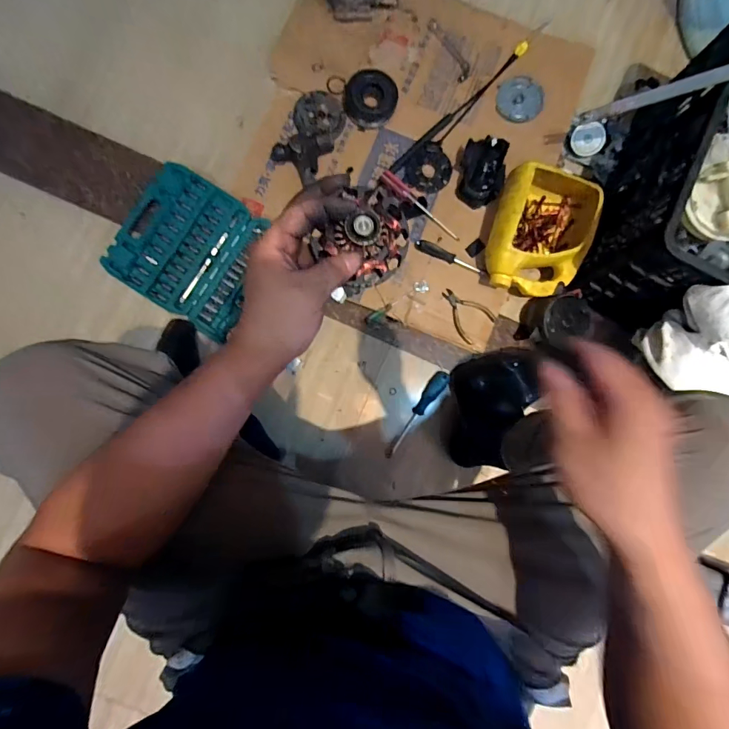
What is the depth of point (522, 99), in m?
0.859
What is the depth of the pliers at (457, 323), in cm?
82.5
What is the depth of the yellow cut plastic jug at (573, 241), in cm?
78.8
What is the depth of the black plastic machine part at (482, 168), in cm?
82.2
